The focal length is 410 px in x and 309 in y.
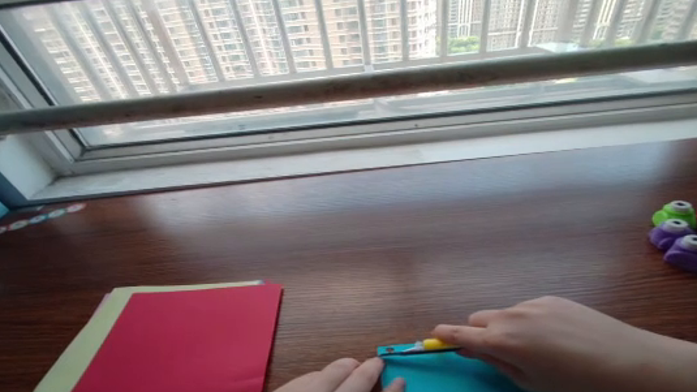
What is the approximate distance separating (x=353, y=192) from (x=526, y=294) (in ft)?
0.95

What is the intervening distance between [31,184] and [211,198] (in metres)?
0.32

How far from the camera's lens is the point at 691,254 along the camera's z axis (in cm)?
33.9

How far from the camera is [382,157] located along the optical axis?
0.65 meters

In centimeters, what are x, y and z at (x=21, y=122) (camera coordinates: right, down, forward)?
(-44.8, -13.2, 55.7)

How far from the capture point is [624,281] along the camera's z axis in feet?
1.12

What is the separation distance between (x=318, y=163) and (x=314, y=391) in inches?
18.86

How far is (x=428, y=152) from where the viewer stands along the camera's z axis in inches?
25.83

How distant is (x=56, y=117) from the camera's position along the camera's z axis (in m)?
0.55

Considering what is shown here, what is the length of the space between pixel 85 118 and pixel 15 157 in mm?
184

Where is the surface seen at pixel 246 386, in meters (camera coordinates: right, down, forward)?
(-0.073, 0.181, 0.275)

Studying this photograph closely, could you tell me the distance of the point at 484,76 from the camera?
0.52 metres

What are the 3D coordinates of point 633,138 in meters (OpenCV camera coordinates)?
(0.433, -0.113, 0.641)

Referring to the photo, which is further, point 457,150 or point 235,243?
point 457,150

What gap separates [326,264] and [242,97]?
31.1cm

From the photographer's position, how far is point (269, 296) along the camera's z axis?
14.26 inches

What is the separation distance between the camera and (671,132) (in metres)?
0.65

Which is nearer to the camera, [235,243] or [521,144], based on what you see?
[235,243]

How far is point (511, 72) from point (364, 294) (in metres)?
0.40

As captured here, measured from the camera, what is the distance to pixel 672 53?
0.50m
